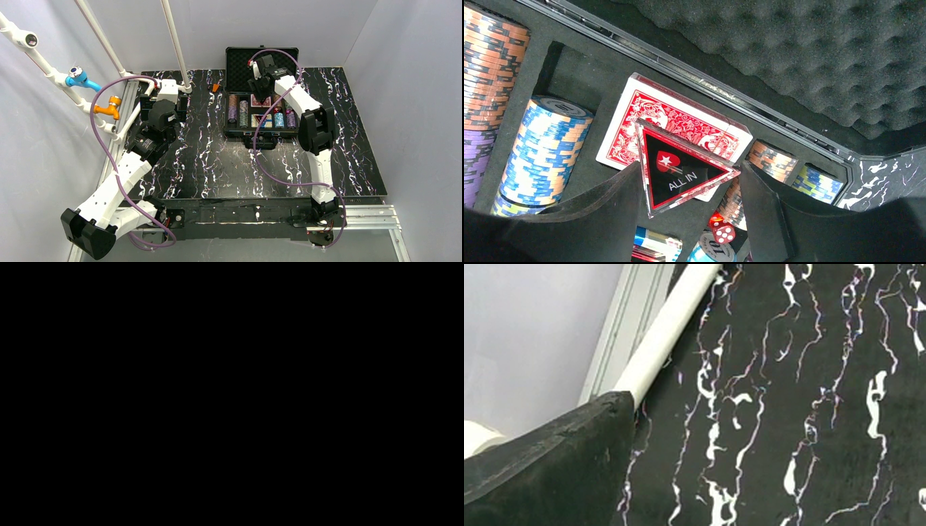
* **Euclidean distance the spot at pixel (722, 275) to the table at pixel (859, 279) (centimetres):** 12.7
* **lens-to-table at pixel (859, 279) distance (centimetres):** 46.1
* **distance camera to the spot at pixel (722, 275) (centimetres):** 52.5
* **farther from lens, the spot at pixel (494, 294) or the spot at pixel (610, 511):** spot at pixel (494, 294)
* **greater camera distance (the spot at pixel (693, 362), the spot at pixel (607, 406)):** spot at pixel (693, 362)
